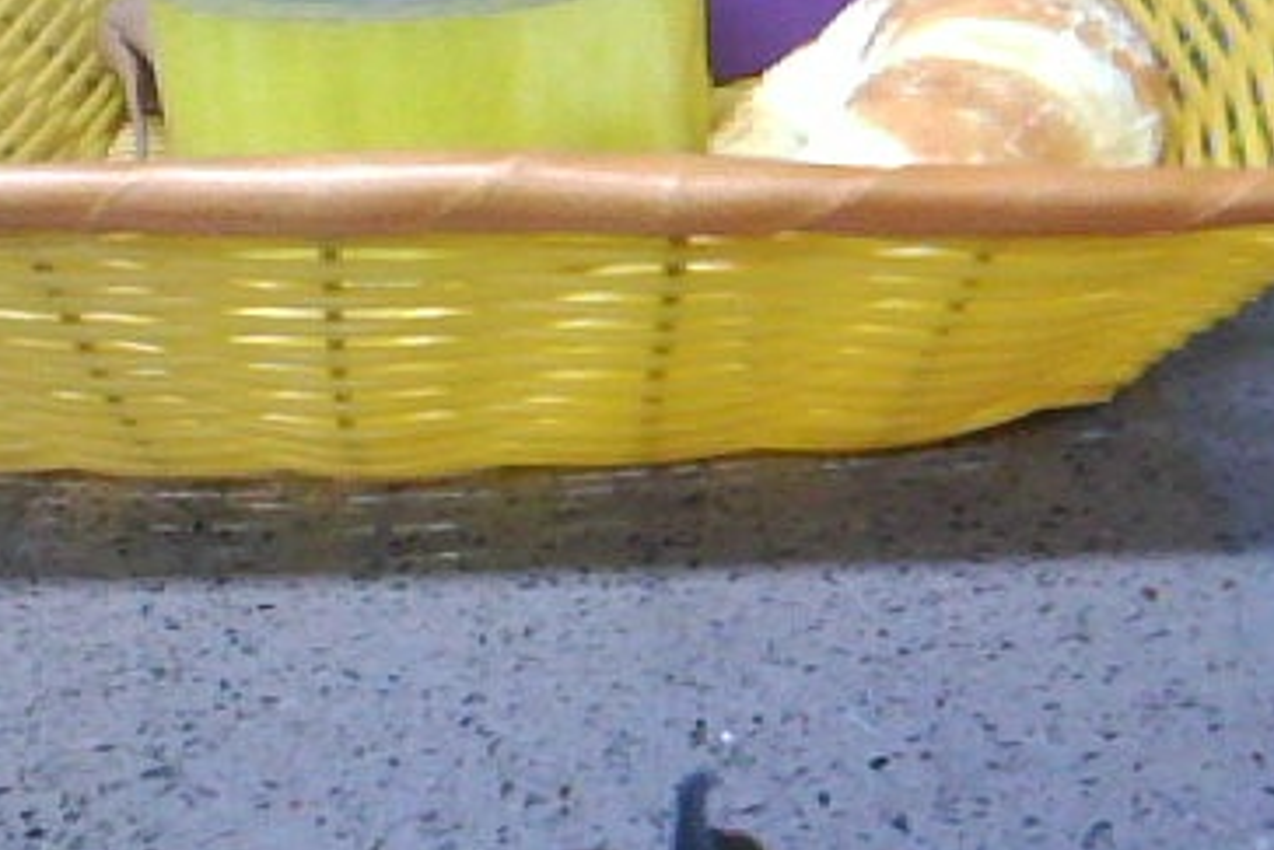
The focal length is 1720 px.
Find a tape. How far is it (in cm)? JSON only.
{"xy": [512, 22], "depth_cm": 30.0}
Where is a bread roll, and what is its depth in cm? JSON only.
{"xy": [1002, 61], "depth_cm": 29.0}
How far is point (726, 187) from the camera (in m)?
0.228
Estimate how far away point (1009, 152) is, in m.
0.279
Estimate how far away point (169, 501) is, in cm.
28.2
